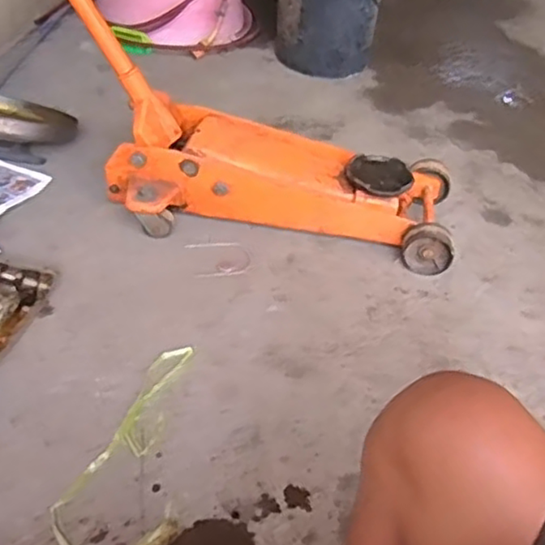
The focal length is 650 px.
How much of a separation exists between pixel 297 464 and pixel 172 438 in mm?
175

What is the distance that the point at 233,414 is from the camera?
3.121ft

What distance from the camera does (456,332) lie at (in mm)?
1119

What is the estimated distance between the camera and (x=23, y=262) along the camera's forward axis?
114.6 centimetres

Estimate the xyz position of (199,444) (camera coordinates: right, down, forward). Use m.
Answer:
(-0.098, 0.235, 0.917)

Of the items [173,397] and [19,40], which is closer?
[173,397]

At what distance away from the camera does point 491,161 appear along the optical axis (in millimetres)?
1570

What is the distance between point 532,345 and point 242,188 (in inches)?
23.22

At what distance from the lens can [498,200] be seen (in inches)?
58.34

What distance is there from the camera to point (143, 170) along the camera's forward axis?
1.192 metres

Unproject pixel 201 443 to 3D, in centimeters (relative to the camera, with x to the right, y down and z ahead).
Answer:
(-9.6, 23.4, 91.8)

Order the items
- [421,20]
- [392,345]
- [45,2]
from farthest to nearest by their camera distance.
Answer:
1. [421,20]
2. [45,2]
3. [392,345]

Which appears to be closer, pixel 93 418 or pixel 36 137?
pixel 93 418

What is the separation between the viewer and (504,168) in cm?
154.0

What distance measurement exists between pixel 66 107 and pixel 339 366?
939mm

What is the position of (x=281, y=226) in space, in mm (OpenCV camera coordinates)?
(17, -90, 1257)

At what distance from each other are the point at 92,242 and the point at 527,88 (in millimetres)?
1395

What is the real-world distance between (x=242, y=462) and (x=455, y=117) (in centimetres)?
124.5

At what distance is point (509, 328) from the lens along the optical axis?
44.61 inches

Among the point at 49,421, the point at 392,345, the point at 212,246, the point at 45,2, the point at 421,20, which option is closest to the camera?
the point at 49,421

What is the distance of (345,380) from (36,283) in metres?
0.514

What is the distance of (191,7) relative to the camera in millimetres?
1777

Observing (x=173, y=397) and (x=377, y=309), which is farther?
(x=377, y=309)
